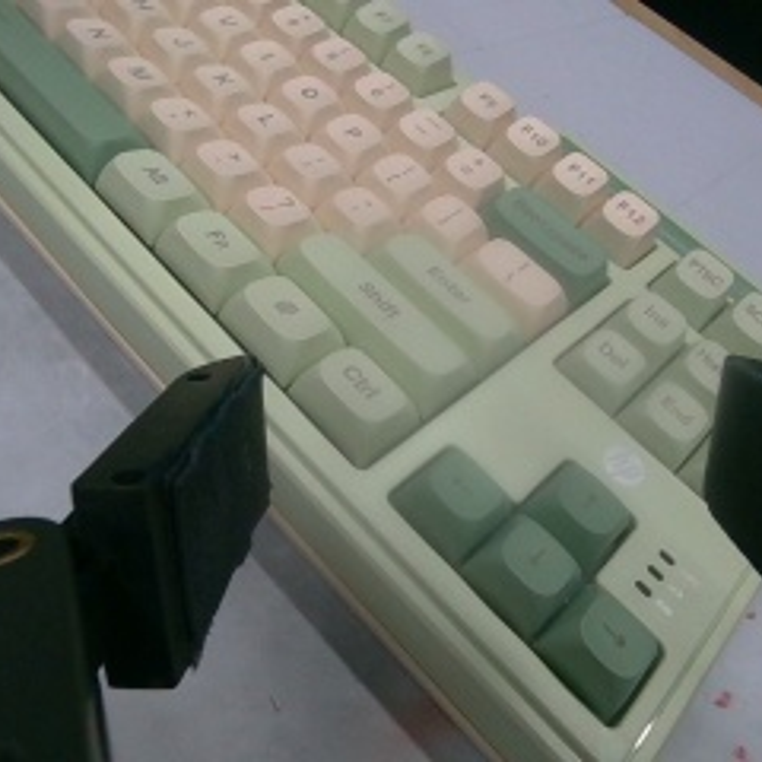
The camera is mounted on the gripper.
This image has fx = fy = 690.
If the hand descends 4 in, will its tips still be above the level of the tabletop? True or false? false
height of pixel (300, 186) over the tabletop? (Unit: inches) 1.1 in
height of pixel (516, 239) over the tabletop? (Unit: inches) 1.2 in
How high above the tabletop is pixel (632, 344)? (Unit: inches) 1.2 in
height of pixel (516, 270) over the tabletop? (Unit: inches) 1.3 in
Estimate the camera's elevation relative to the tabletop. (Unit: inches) 5.4 in
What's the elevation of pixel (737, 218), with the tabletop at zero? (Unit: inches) 0.0 in
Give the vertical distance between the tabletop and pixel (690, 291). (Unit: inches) 1.4 in
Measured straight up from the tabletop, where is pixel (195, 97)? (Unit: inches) 1.0 in
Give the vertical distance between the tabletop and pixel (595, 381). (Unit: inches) 1.1 in
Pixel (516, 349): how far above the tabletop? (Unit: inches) 1.0 in
